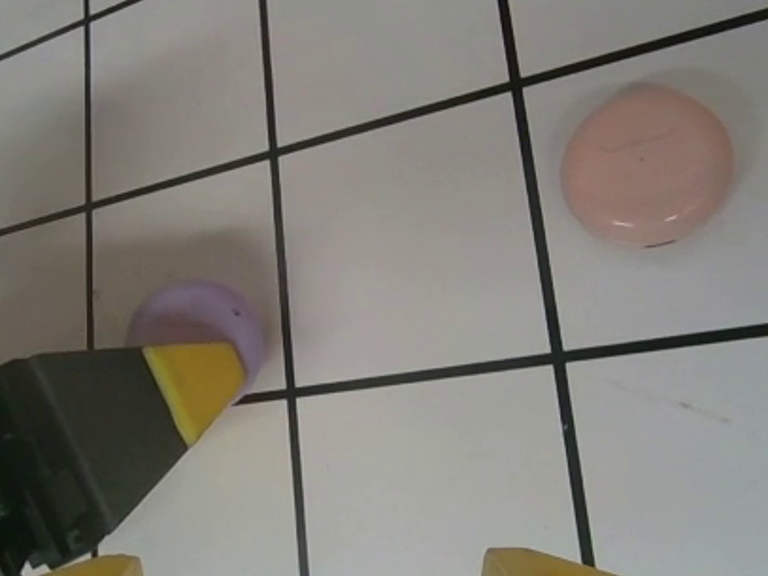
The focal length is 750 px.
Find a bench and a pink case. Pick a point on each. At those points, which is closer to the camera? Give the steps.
Bench: at (429, 495), depth ~ 25.9 cm
Pink case: at (646, 161), depth ~ 22.7 cm
Depths: 22.7 < 25.9
Closer: pink case
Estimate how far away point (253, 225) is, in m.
0.310
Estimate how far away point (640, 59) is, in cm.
25.1
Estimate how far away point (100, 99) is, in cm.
36.1
